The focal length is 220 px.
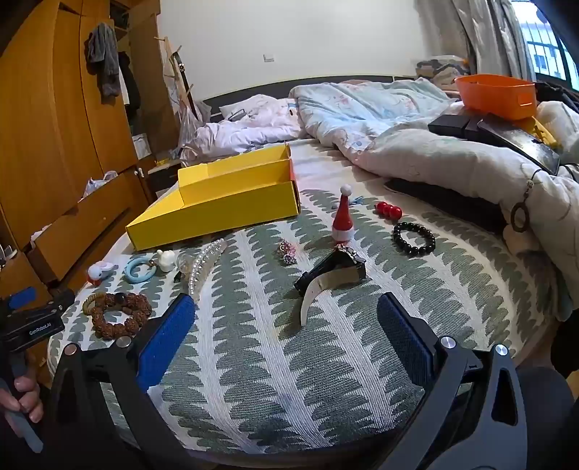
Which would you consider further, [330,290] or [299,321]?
[330,290]

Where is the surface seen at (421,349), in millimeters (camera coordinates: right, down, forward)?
(49, 43, 62)

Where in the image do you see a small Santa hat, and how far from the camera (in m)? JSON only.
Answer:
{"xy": [343, 217], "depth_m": 0.266}

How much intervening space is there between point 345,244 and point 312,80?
6.166 ft

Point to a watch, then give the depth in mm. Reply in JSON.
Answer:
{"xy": [333, 271], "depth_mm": 223}

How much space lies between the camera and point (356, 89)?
47.98 inches

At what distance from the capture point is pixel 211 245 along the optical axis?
30.5cm

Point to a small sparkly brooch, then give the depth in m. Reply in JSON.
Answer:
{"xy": [288, 251], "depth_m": 0.282}

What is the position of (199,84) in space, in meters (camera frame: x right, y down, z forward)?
(-0.770, -1.316, 1.578)

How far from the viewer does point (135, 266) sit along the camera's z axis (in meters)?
0.34

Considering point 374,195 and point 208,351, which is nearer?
point 208,351

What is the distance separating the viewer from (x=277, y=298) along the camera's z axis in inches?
9.13

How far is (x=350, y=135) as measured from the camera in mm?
614

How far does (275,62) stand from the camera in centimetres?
153.2

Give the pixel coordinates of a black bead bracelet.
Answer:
(414, 239)

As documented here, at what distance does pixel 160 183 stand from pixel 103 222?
0.81 metres

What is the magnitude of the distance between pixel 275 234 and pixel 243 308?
12.8 centimetres

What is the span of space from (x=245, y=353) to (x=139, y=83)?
89.42 inches

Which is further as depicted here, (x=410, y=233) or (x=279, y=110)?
(x=279, y=110)

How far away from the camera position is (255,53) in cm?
147.9

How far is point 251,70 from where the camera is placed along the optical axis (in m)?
1.56
